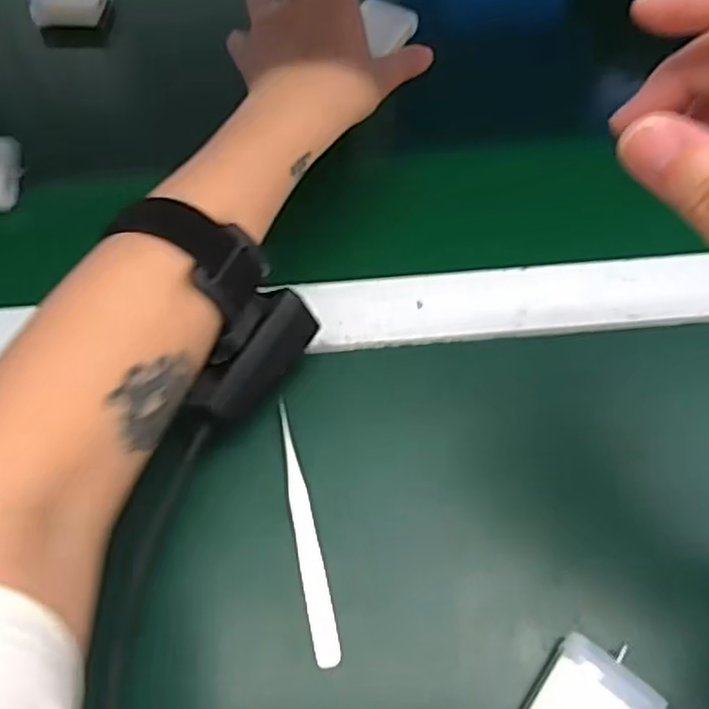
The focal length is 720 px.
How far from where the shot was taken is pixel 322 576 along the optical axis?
0.33 m

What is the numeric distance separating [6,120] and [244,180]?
168.5cm

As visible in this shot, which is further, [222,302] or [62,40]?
[62,40]

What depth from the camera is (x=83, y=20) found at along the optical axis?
50.7 cm

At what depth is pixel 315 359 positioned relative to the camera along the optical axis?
372 millimetres

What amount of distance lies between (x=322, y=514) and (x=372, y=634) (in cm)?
5.4

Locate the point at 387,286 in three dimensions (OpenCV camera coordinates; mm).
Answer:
(18, -39, 400)

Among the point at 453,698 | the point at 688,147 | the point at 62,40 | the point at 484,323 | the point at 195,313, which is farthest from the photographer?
the point at 62,40

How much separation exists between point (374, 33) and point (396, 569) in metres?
0.36

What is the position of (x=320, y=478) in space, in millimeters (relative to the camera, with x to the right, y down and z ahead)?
(-17, 58, 350)

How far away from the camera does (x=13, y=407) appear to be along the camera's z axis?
241 mm

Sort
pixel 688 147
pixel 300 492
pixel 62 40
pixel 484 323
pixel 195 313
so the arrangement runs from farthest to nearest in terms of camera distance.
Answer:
pixel 62 40 → pixel 484 323 → pixel 300 492 → pixel 195 313 → pixel 688 147

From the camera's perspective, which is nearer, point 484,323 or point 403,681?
point 403,681

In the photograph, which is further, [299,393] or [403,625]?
[299,393]

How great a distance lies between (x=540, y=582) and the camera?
33.2 cm

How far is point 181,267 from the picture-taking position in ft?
0.91

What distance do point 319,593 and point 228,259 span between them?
6.00 inches

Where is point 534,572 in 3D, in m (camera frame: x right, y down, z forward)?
(0.079, 0.095, 0.333)

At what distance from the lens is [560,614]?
326 millimetres

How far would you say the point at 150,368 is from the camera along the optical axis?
261 millimetres

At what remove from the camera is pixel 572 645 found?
306 millimetres

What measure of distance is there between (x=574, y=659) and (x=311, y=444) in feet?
0.47

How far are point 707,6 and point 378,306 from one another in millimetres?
246
